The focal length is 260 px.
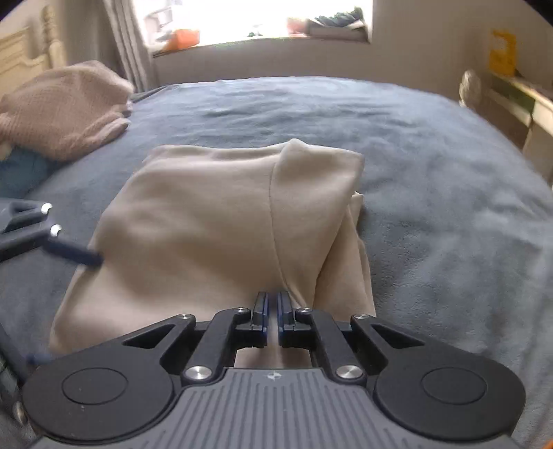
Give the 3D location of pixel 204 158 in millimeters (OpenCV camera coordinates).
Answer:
(-69, -79, 238)

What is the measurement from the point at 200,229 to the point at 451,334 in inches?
8.11

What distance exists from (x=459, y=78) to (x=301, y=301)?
5.458 ft

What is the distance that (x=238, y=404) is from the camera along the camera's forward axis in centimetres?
4.7

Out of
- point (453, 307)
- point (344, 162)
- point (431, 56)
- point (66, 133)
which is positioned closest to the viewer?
point (453, 307)

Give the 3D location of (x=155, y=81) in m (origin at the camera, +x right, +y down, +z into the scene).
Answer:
(-0.829, -1.090, 1.415)

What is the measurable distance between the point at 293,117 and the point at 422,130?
25.5cm

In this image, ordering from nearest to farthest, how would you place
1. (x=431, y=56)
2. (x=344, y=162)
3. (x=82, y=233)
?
(x=344, y=162), (x=82, y=233), (x=431, y=56)

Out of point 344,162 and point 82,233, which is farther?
point 82,233

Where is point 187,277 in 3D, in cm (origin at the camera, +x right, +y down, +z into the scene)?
(-5.6, 2.6, 16.1)

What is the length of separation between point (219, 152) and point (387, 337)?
0.740 ft

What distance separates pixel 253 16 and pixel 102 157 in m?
1.992

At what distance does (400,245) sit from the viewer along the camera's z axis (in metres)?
0.222

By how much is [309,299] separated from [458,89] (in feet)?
5.424

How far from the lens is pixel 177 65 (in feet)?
4.417

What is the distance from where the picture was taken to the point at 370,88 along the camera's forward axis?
24.67 inches

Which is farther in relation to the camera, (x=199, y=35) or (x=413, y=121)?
(x=199, y=35)

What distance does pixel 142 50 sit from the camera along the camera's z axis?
3.941 ft

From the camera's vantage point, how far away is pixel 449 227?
0.234 metres

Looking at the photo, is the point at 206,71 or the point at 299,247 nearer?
the point at 299,247

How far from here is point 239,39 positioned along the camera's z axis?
1.203 m

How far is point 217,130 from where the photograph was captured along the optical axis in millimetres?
431

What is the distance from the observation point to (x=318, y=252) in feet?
0.565
